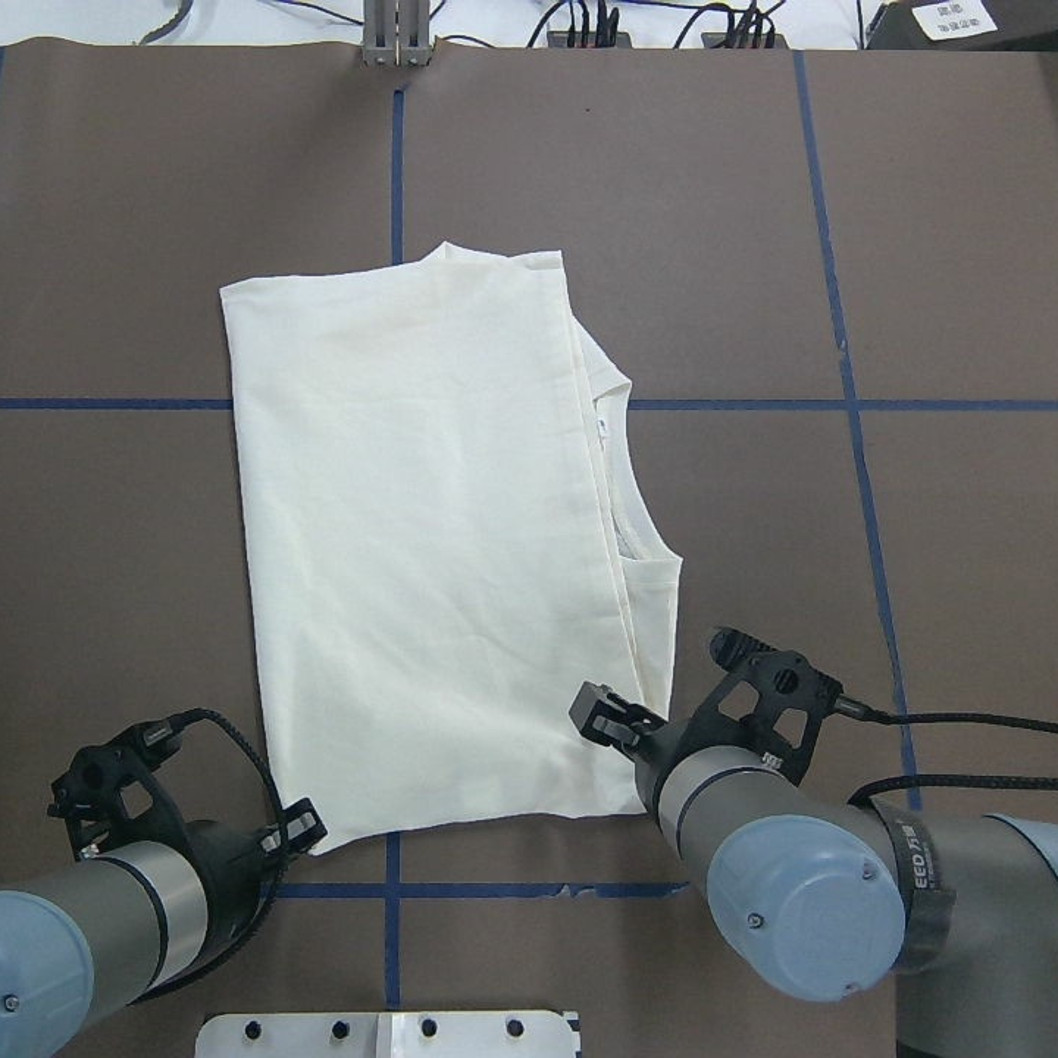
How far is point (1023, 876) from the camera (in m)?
0.48
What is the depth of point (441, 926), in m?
0.75
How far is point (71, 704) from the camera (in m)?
0.80
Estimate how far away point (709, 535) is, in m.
0.86
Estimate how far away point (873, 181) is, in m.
0.98
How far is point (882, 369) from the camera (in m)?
0.91
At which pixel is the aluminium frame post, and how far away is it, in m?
(396, 33), 0.991 m
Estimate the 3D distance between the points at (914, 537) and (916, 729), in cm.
16.4
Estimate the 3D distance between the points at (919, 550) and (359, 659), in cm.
47.2
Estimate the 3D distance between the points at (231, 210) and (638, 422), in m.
0.43
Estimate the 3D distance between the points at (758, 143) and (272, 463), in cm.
57.6
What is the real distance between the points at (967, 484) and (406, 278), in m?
0.52
